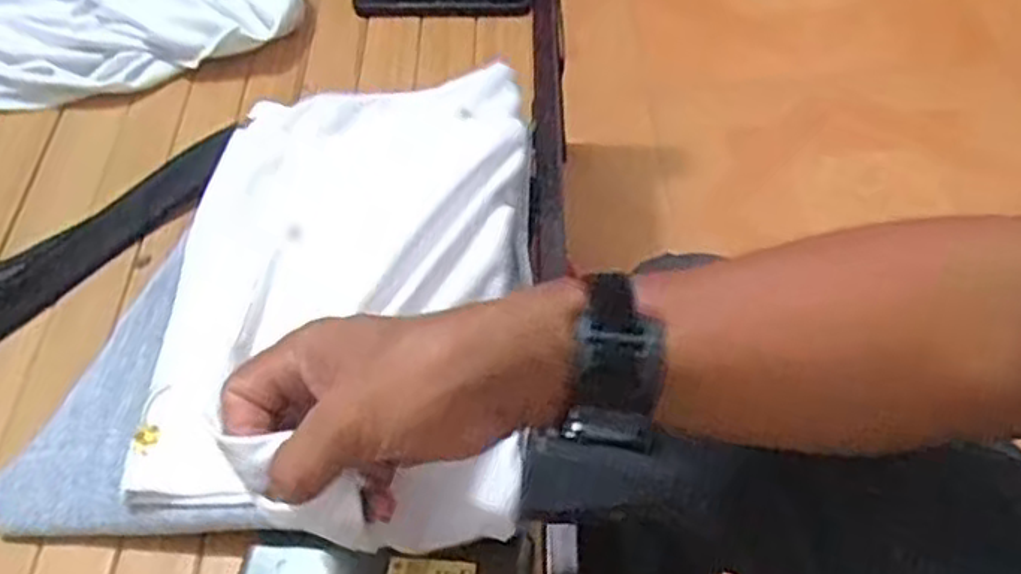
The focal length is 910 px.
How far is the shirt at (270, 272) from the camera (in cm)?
57.2
